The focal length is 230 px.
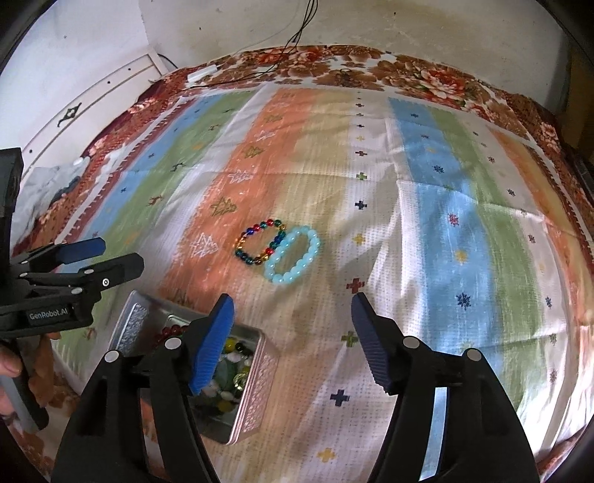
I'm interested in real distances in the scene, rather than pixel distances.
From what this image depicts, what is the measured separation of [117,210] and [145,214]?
0.312ft

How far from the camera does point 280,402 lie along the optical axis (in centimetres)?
16.8

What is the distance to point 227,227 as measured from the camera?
29.3 cm

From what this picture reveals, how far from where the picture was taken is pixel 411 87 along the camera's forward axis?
1.817 ft

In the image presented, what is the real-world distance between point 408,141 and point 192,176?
40.7 cm

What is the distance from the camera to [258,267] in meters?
0.256

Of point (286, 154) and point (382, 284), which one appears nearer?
point (382, 284)

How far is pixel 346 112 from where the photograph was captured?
0.450 meters

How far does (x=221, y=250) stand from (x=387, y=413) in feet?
0.834

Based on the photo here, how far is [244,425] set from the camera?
11.5 cm

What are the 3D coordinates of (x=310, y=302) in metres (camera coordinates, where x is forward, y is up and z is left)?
(0.226, -0.060, -0.015)

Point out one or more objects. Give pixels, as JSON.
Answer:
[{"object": "white cabinet", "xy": [91, 103]}]

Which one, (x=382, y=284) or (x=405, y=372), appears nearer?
(x=405, y=372)

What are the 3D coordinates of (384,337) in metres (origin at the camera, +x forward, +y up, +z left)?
(0.080, -0.037, -0.035)

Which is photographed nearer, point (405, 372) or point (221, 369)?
point (405, 372)

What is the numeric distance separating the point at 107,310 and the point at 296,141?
0.416 m

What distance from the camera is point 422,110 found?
46.6 cm

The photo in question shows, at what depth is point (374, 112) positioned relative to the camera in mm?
449
